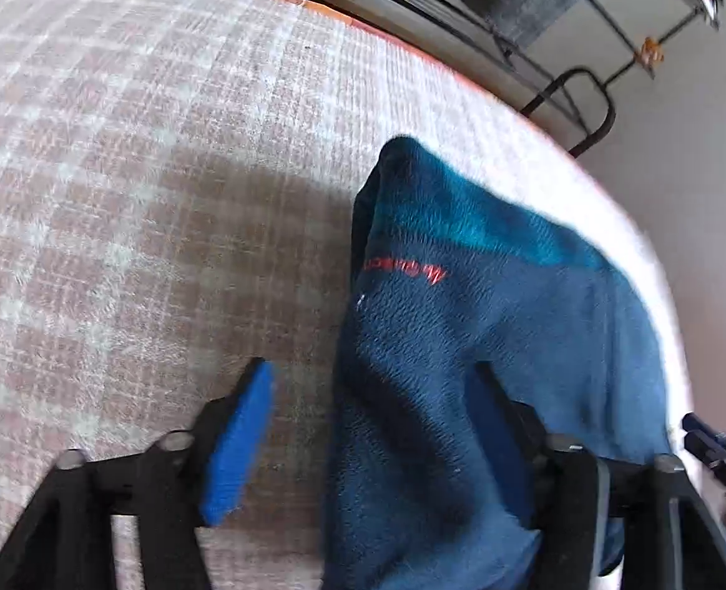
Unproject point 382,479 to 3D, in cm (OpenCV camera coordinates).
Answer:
(0.6, 5.7, 10.9)

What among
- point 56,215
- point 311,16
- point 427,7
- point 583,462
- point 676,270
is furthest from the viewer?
point 676,270

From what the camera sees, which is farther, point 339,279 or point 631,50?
point 631,50

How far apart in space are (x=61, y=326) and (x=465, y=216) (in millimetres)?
178

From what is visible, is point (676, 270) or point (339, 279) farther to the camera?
point (676, 270)

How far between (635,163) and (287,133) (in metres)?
1.48

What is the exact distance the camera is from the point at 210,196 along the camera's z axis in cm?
18.2

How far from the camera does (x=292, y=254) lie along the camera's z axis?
7.66 inches

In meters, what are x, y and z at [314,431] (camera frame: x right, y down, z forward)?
(-0.022, 0.062, 0.167)

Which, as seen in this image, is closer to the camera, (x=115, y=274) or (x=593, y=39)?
(x=115, y=274)

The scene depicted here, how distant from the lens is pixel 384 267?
0.13m

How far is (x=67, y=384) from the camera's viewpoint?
0.397ft

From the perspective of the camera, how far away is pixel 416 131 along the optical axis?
0.969ft

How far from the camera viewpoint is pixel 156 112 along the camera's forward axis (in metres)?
0.18

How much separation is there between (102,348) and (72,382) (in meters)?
0.02

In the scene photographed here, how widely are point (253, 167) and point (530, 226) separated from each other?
0.491ft

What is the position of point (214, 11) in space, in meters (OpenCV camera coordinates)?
(-0.122, -0.227, 0.234)

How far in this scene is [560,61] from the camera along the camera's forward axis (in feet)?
3.68

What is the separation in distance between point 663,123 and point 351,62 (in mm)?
1435

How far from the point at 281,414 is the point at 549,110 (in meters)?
1.53

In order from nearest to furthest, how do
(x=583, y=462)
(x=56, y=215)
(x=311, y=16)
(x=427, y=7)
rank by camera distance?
(x=583, y=462)
(x=56, y=215)
(x=311, y=16)
(x=427, y=7)

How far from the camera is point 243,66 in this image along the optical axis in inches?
8.87

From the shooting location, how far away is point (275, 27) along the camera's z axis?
260mm
